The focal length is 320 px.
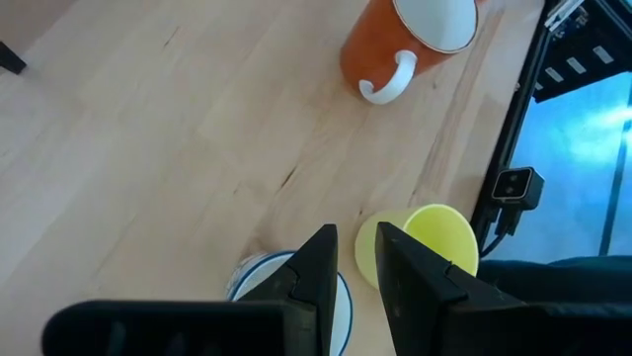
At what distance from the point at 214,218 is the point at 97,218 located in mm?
93

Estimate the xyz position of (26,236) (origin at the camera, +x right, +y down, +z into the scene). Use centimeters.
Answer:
(-22.4, 4.2, 24.2)

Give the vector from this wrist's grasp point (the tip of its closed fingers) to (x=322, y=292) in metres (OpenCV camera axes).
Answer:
(-0.009, 0.003, -0.047)

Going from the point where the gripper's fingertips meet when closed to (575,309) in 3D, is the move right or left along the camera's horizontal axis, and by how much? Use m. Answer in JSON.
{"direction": "right", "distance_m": 0.018}

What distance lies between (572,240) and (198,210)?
6.849ft

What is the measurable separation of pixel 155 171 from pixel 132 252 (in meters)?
0.071

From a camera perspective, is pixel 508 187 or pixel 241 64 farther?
pixel 508 187

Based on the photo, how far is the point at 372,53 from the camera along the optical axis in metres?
0.303

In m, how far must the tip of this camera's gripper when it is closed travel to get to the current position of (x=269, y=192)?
0.215

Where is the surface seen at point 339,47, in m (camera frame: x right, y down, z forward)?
(0.023, -0.154, 0.368)

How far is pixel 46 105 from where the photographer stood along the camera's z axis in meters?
0.259

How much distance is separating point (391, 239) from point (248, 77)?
0.282 metres

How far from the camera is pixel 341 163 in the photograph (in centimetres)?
34.9

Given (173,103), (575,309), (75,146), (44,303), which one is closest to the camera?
(575,309)

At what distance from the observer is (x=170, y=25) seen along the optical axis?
0.994 ft

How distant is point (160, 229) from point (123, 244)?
3.0cm

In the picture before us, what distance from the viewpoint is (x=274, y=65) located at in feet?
1.101

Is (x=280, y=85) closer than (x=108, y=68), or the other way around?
(x=108, y=68)

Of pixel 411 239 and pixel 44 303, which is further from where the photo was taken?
pixel 44 303

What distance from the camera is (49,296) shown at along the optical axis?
0.242 m

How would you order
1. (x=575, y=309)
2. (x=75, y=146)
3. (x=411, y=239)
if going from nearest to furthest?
(x=575, y=309) < (x=411, y=239) < (x=75, y=146)

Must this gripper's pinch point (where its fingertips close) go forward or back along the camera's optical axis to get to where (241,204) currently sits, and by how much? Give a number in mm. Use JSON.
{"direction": "forward", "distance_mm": 195}

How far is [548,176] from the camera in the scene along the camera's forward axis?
5.631 ft

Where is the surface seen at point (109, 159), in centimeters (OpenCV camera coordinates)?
(-17.8, -1.9, 26.9)

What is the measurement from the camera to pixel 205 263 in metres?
0.286

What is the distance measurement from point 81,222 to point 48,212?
0.077ft

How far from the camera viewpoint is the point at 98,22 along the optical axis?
0.281 m
